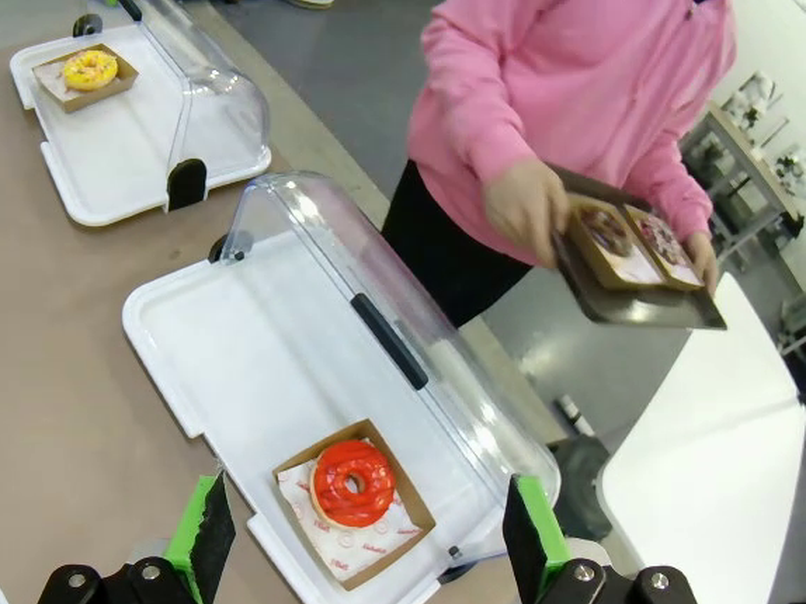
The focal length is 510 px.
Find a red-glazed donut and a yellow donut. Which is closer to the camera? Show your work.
Red-glazed donut: at (358, 462), depth ≈ 52.3 cm
Yellow donut: at (90, 69), depth ≈ 64.5 cm
Depths: 52.3 < 64.5
Answer: red-glazed donut
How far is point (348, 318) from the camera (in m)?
0.65
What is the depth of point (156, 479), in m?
0.47
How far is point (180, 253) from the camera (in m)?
0.60
